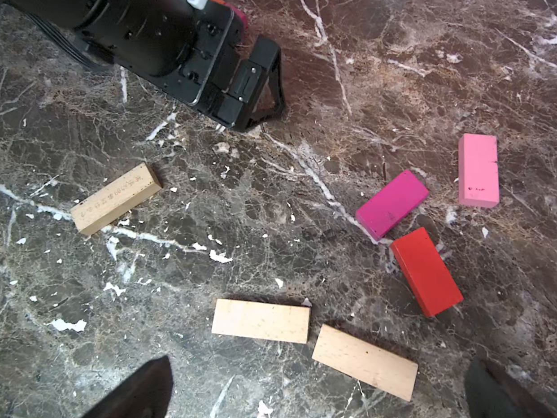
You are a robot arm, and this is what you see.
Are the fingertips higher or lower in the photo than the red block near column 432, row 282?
Lower.
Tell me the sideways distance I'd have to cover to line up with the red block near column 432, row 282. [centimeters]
right: 9.0
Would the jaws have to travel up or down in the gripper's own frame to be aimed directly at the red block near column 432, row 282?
down
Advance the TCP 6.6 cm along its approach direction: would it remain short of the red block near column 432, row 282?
Yes.
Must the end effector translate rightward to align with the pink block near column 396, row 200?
Yes.
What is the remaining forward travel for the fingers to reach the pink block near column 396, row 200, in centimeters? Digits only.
17.2
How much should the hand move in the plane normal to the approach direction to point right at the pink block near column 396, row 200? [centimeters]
right: 6.8 / down: 2.8
